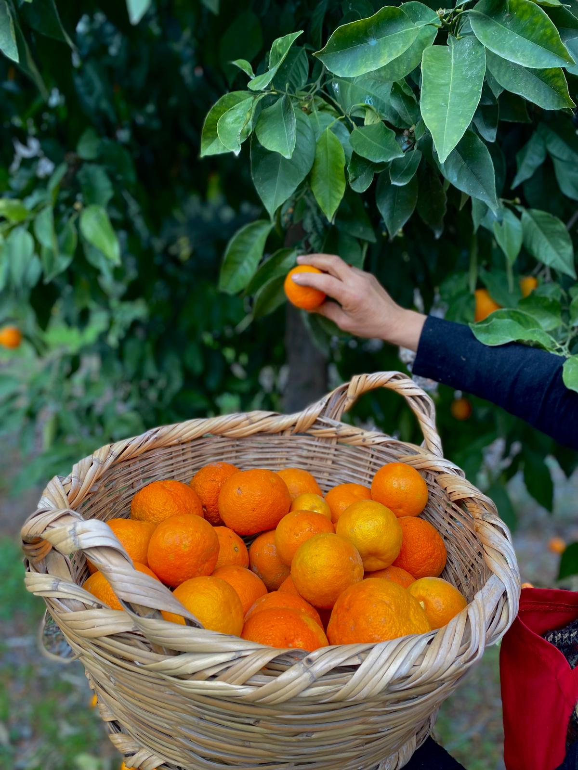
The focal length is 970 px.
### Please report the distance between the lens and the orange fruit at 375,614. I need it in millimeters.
The orange fruit at 375,614 sits about 819 mm away.

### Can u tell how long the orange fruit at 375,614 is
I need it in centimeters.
About 8.0 cm.

